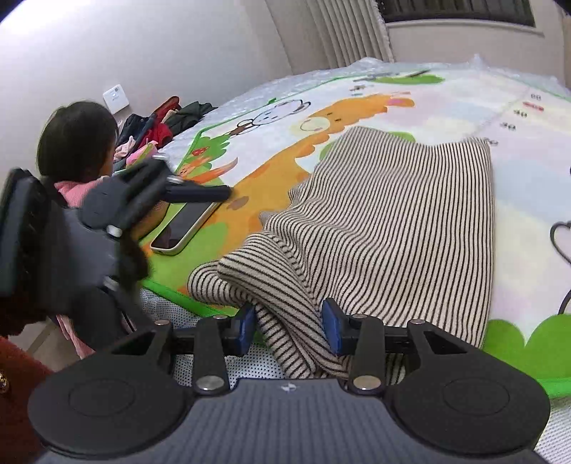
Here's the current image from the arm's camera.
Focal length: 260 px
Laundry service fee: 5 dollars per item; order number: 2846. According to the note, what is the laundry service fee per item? 5 dollars
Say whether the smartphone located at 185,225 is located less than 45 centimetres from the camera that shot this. yes
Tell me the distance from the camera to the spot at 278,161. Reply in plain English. About 42.4 centimetres from the camera.
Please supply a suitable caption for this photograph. Gripper and striped fabric on a colourful mat
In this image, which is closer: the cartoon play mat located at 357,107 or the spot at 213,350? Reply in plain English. The closer one is the spot at 213,350.
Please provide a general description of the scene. A dark gripper reaches towards a striped fabric item resting on a colourful surface with cartoon designs. A dark rectangular device lies to the left, and pale walls are visible in the background.
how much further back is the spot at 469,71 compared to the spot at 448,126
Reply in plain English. 24.2 centimetres more distance.
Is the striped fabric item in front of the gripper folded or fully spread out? The striped fabric item is folded.
